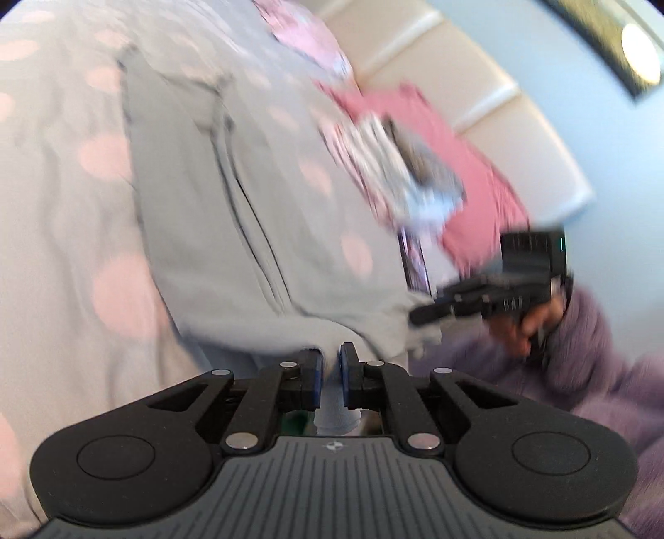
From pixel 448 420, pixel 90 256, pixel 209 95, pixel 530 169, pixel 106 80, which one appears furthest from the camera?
pixel 530 169

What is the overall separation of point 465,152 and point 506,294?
2.556ft

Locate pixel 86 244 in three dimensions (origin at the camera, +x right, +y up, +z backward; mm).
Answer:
(-192, 24, -184)

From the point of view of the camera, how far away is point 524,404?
0.063 m

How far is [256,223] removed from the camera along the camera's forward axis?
325 millimetres

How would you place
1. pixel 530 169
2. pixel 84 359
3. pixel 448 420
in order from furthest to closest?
1. pixel 530 169
2. pixel 84 359
3. pixel 448 420

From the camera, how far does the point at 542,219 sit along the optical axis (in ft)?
2.865

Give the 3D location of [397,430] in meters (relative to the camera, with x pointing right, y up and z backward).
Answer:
(0.014, -0.035, -0.062)

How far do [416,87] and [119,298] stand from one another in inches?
47.05

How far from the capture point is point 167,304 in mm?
217

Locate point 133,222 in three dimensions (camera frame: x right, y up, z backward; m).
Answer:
(-0.173, 0.046, -0.224)

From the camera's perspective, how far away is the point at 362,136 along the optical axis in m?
0.574

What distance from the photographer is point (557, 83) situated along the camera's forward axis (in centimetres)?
75.1

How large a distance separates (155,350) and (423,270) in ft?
1.700

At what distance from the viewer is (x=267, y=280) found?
0.299 m

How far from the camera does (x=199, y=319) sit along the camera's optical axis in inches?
8.71

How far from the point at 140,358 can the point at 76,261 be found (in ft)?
0.294

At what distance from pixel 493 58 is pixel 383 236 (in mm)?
961

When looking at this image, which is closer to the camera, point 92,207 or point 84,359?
point 84,359

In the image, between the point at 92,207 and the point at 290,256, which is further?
the point at 290,256

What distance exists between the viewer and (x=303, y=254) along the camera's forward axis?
14.05 inches

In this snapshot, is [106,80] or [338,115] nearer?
[106,80]

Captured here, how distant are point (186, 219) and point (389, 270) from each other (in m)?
0.340
